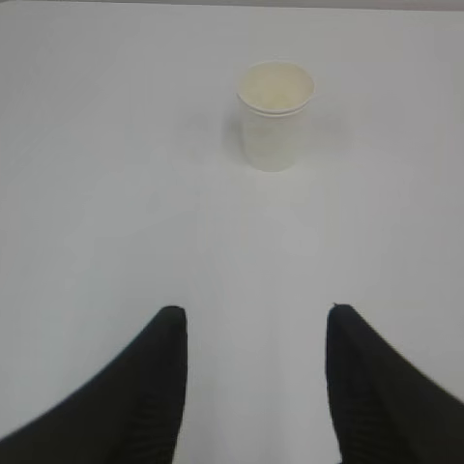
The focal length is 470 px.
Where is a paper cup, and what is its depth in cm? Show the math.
Position in the image: (275, 91)
Opposite edges: (263, 170), (280, 62)
Apparent size = √((280 − 263)² + (170 − 62)²) = 109 px
True size ≈ 10.2 cm
Depth = focal length × true size / apparent size = 470 × 10.2 / 109 = 44.0 cm
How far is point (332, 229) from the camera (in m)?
0.431
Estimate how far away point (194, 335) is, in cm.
36.7
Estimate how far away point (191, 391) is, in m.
0.339
